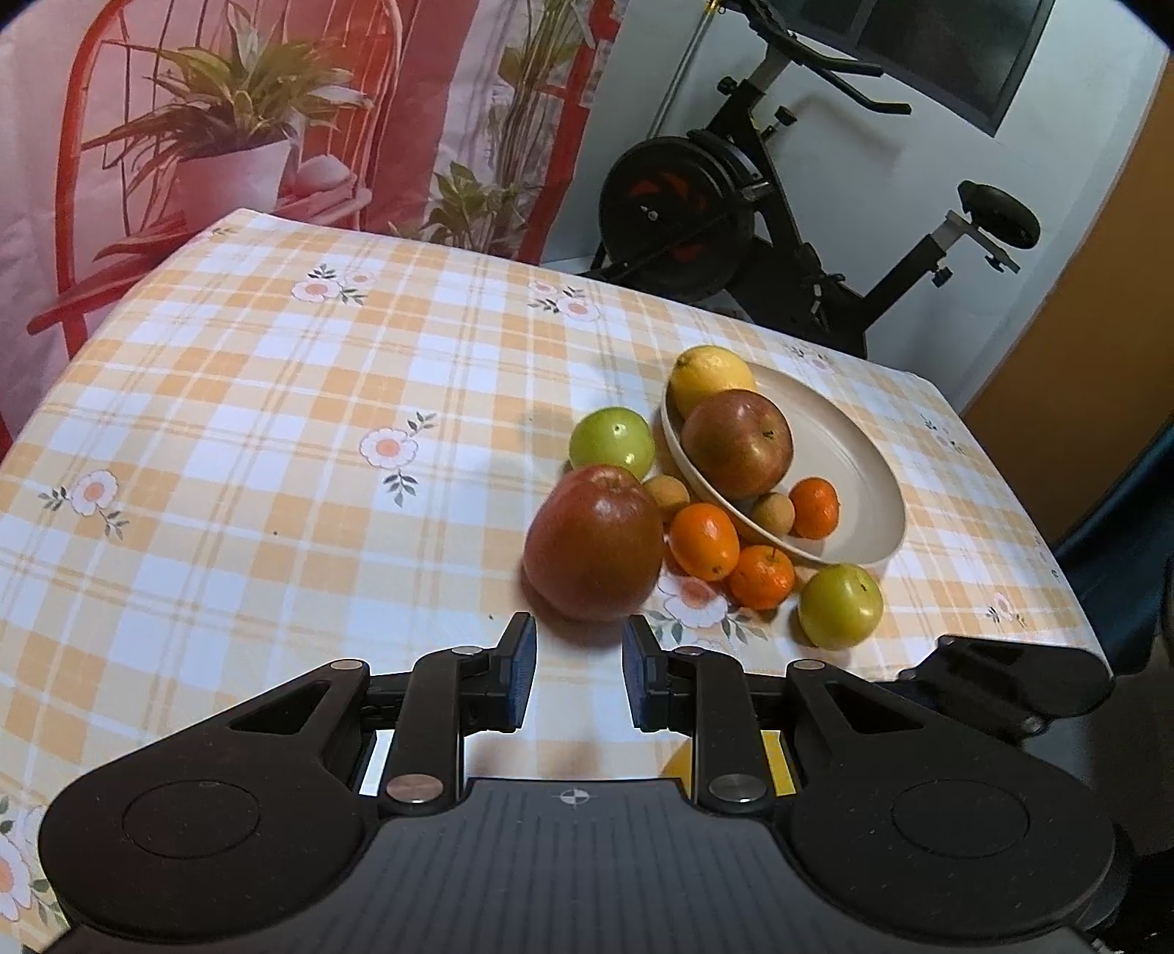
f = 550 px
Depth-wise, which is further back, the red apple at column 593, row 551 or the beige plate at column 833, row 448?
Answer:
the beige plate
How much is the width of the red apple at column 593, row 551? Roughly is fine.
Answer:
58 mm
